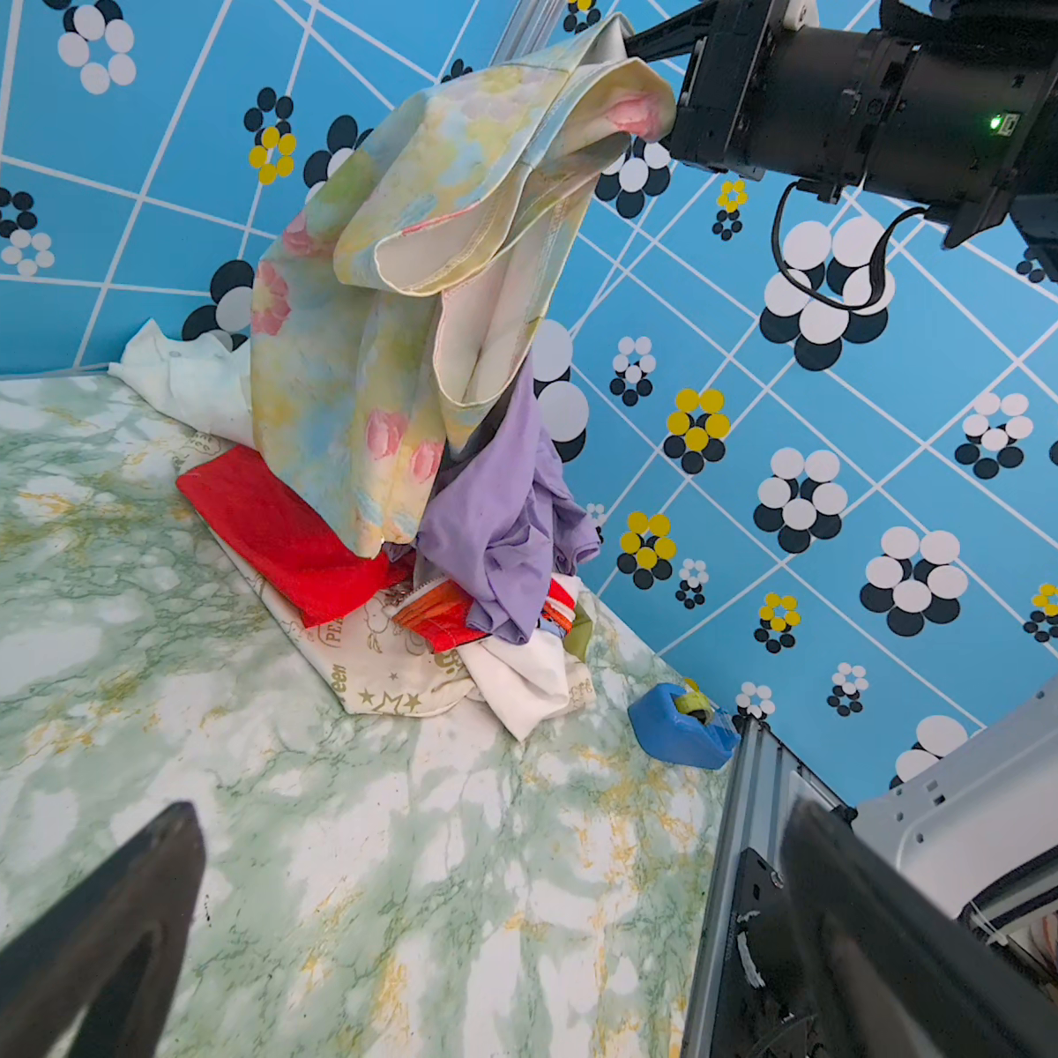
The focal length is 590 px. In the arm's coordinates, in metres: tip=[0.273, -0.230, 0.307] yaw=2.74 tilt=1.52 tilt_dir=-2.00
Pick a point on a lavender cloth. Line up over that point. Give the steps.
Lavender cloth: pixel (495, 513)
Going straight down, the gripper lands: below the image
Offset right in the image: about 0.087 m
Offset up in the image: about 0.337 m
Image right, in the arm's axes = (cos(yaw), sin(yaw)) = (cos(2.74), sin(2.74)) = (-0.920, 0.391)
Image up, in the arm's axes = (-sin(yaw), cos(yaw)) = (-0.391, -0.920)
Move = offset right * image right + offset up * image up = 0.087 * (-0.920, 0.391) + 0.337 * (-0.391, -0.920) = (-0.212, -0.276) m
Target = tip + move = (0.273, -0.230) + (-0.212, -0.276) = (0.061, -0.506) m
Length of the move = sqrt((-0.212)^2 + (-0.276)^2) = 0.348 m
Lined up before the move (within 0.02 m)? 0.348 >= 0.02, so no
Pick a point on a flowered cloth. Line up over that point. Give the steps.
Flowered cloth: pixel (384, 368)
Going straight down, the gripper lands: below the image
Offset right in the image: about -0.036 m
Offset up in the image: about 0.289 m
Image right, in the arm's axes = (cos(yaw), sin(yaw)) = (cos(2.74), sin(2.74)) = (-0.920, 0.391)
Image up, in the arm's axes = (-sin(yaw), cos(yaw)) = (-0.391, -0.920)
Move = offset right * image right + offset up * image up = -0.036 * (-0.920, 0.391) + 0.289 * (-0.391, -0.920) = (-0.080, -0.280) m
Target = tip + move = (0.273, -0.230) + (-0.080, -0.280) = (0.193, -0.510) m
Length of the move = sqrt((-0.080)^2 + (-0.280)^2) = 0.291 m
Lined up before the move (within 0.02 m)? 0.291 >= 0.02, so no
